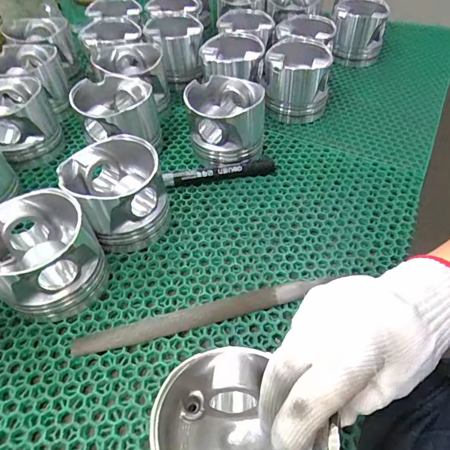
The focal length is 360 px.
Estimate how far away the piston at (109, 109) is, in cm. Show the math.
Endpoints: (71, 105), (156, 105)
Actual span ≈ 10.1 cm
Span in pixels = 156 - 71 = 85 px
Distance = focal length * actual span / span in pixels = 360 * 10.1 / 85 = 42.8 cm
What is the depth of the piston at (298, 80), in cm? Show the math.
Endpoints: (298, 37), (298, 123)
Actual span ≈ 11.8 cm
Span in pixels = 123 - 37 = 86 px
Distance = focal length * actual span / span in pixels = 360 * 11.8 / 86 = 49.4 cm
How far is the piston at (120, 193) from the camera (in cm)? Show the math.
Endpoints: (88, 145), (157, 240)
Actual span ≈ 11.4 cm
Span in pixels = sqrt((157 - 88)^2 + (240 - 145)^2) = 117 px
Distance = focal length * actual span / span in pixels = 360 * 11.4 / 117 = 35.1 cm
